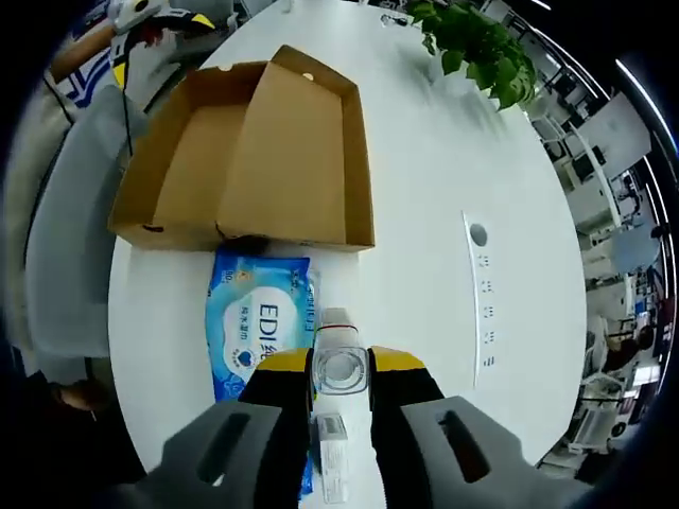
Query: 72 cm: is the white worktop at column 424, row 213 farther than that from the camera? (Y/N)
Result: N
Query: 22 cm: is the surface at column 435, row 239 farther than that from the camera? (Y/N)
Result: Y
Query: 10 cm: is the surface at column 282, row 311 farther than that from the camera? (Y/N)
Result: Y
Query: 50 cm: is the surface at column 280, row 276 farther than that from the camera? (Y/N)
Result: N
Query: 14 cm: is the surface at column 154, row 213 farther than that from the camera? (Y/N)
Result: Y
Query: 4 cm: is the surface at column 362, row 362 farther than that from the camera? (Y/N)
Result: Y
